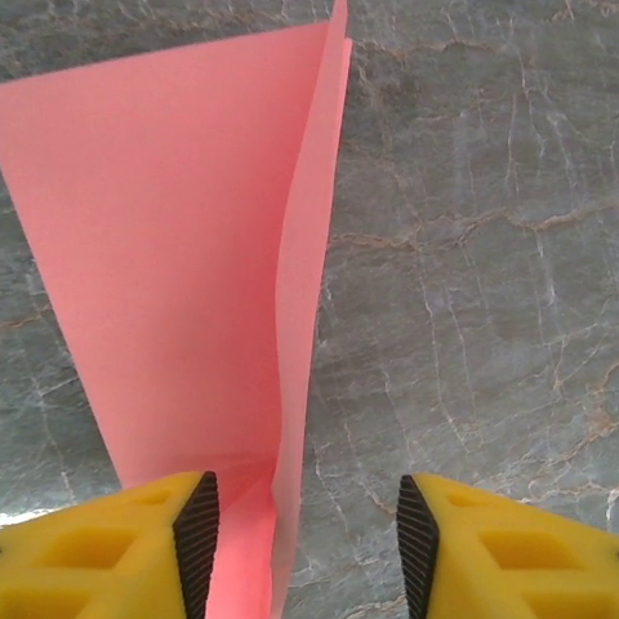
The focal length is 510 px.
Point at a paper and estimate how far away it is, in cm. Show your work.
Location: (169, 174)
Edge pixels: (160, 52), (289, 569)
Apparent span = √((289 − 160)² + (569 − 52)²) = 533 px
Real span ≈ 13.8 cm
Distance from the camera = focal length × real span ÷ apparent span = 510 × 13.8 ÷ 533 = 13.2 cm
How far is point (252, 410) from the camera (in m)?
0.13
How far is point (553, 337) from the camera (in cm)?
16.4
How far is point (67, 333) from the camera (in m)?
0.12
